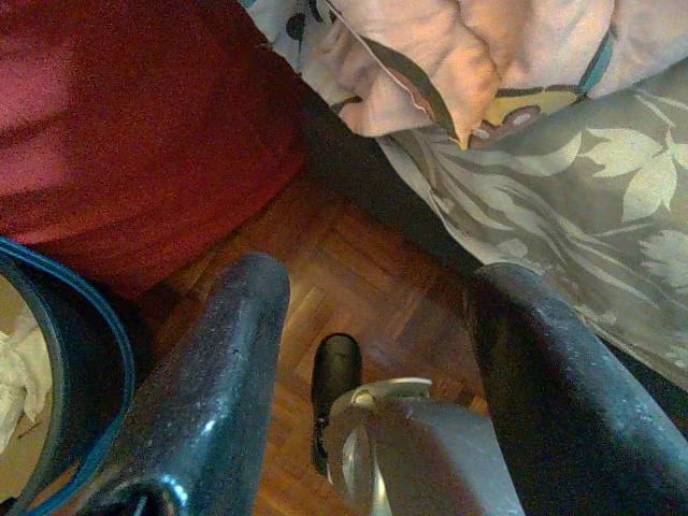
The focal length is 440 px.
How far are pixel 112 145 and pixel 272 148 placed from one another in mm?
218

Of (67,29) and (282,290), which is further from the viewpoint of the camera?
(67,29)

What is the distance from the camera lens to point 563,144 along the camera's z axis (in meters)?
0.28

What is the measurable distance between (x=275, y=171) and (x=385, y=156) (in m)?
0.21

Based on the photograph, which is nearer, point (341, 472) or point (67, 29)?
point (67, 29)

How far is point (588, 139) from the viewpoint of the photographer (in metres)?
0.27

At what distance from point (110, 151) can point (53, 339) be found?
16.0cm

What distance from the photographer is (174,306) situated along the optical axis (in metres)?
0.65

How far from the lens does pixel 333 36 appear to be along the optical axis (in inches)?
9.87

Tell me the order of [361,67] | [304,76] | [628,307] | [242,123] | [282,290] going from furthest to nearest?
[242,123], [628,307], [304,76], [361,67], [282,290]

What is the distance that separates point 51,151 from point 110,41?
0.09 meters

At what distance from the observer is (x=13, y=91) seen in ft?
0.87

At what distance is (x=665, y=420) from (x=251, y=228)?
63.8 cm

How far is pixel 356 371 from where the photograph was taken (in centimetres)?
62.4

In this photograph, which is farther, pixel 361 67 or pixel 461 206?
pixel 461 206

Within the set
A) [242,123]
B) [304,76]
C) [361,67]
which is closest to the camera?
[361,67]

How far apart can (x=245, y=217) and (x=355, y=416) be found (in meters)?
0.38

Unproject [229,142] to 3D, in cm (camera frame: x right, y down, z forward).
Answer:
(-12.6, -12.5, 46.8)

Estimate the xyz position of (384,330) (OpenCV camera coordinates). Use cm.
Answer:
(5.8, 11.1, 65.4)

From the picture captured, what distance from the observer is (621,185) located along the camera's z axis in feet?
0.92

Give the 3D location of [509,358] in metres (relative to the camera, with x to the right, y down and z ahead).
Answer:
(0.030, 0.019, 0.080)

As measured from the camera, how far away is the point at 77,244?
408 millimetres

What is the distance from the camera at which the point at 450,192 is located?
1.286ft
